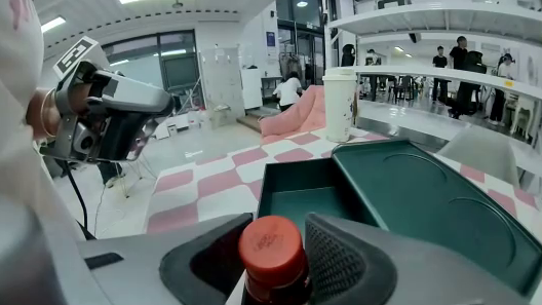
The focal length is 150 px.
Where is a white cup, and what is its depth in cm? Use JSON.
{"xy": [340, 105], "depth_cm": 37.4}
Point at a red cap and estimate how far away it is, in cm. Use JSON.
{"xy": [272, 243], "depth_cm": 8.1}
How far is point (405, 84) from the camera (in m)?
3.285
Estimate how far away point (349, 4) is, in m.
4.560
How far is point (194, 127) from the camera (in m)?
3.660
